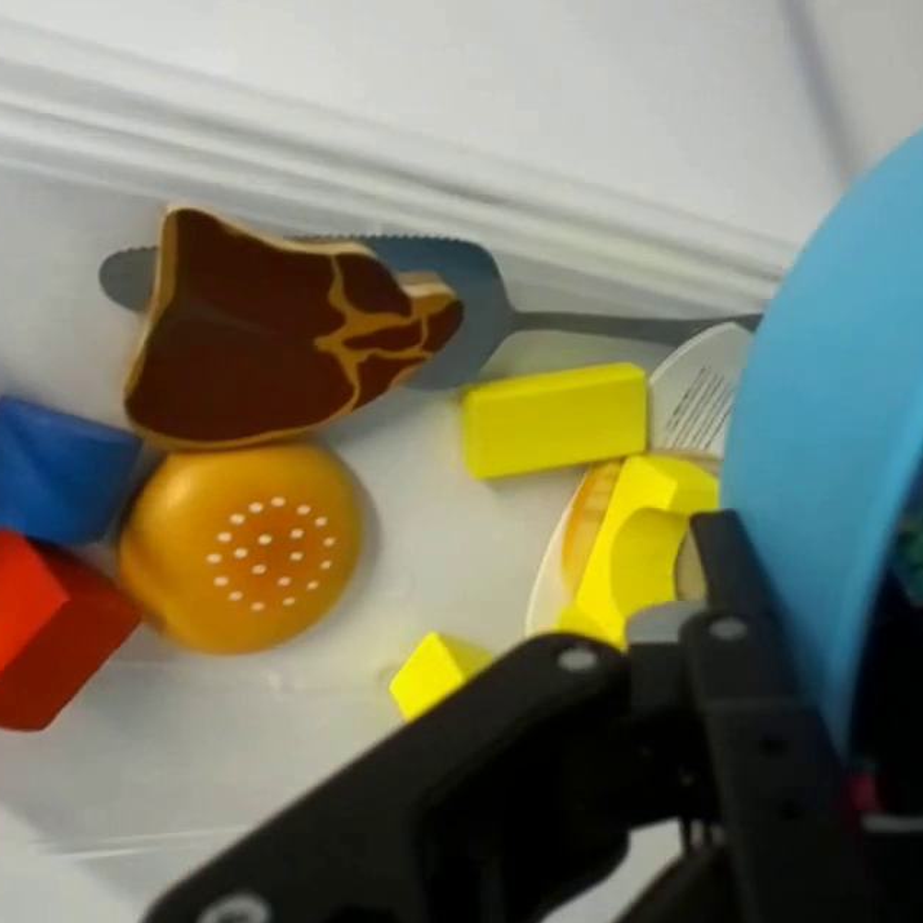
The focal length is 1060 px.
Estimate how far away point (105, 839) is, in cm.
33.6
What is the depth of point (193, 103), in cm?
27.5
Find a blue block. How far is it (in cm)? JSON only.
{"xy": [52, 462], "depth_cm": 27.1}
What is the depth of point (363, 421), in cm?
33.0
